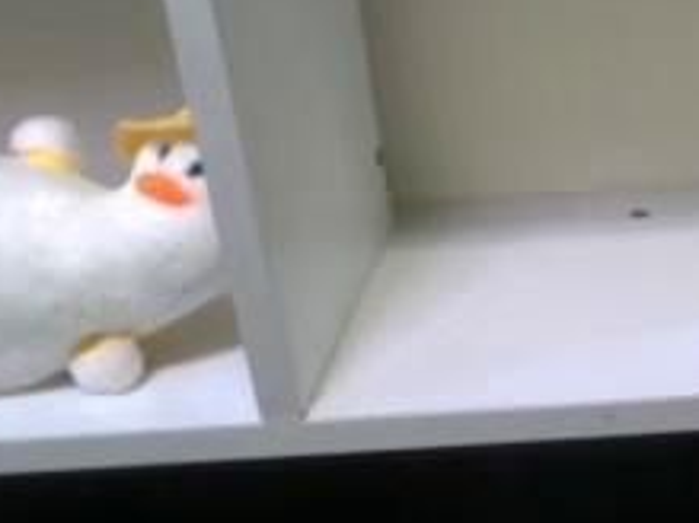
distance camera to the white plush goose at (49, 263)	34cm
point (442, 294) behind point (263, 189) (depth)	9cm
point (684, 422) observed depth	30cm
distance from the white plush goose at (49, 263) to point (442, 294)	14cm
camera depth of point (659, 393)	30cm
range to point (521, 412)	31cm
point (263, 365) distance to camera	32cm
